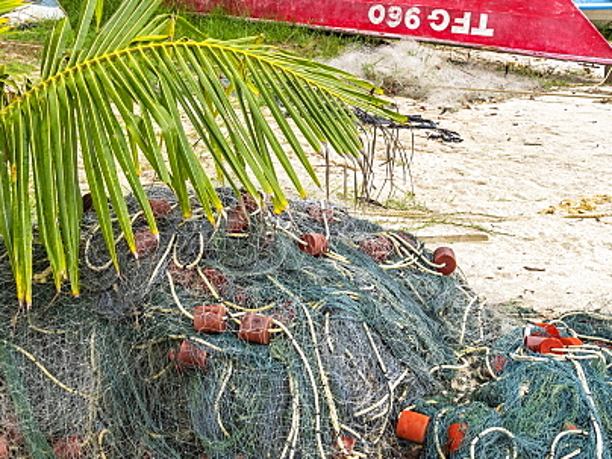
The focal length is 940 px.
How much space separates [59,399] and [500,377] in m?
1.45

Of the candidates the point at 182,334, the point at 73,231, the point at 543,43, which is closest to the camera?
the point at 73,231

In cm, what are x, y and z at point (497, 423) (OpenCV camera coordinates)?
(62, 62, 307)

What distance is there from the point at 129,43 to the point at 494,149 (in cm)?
464

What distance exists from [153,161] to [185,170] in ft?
0.36

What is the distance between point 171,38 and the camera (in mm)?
2666

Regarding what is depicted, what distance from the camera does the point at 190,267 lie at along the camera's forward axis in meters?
3.15

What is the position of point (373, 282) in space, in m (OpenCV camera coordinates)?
(0.24, 0.18, 3.37)

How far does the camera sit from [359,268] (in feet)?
11.3

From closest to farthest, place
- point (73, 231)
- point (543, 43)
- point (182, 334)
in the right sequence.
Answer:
point (73, 231)
point (182, 334)
point (543, 43)

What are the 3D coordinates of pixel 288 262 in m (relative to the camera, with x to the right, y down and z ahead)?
(-0.05, 0.11, 3.29)

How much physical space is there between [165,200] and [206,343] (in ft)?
2.59

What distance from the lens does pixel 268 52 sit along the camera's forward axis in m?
2.77

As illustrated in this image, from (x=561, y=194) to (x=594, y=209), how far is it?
33cm

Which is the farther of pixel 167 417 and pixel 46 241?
pixel 167 417

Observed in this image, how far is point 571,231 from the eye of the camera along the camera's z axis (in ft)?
17.0

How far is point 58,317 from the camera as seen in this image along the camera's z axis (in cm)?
308

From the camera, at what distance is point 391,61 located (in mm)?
9372

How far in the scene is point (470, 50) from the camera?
9830 mm

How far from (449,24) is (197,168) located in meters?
7.74

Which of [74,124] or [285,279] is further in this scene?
[285,279]

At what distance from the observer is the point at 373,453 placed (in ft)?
9.69

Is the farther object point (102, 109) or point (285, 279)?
point (285, 279)
